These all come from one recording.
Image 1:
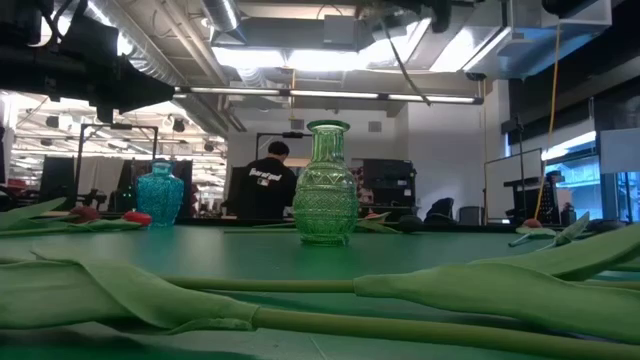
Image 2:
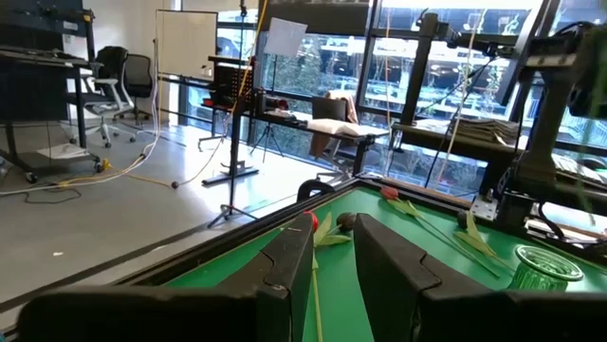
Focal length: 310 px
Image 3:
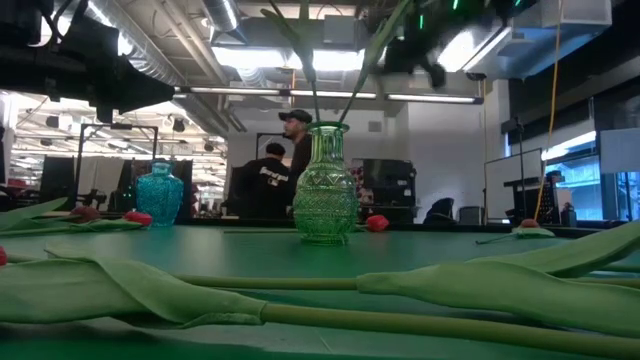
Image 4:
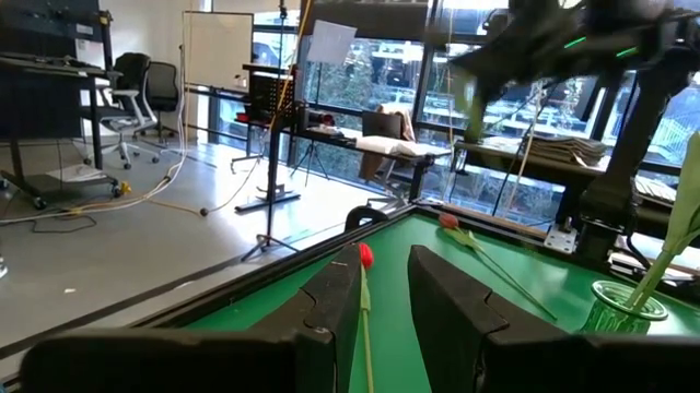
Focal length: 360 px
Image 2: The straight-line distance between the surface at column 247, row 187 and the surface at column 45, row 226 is 1.56 m.
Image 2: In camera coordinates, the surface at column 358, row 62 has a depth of 3.38 m.
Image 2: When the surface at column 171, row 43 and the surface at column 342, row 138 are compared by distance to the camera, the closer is the surface at column 342, row 138.
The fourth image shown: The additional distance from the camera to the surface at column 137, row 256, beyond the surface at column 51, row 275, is 0.29 m.
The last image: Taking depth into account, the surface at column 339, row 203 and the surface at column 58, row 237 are 2.18 m apart.
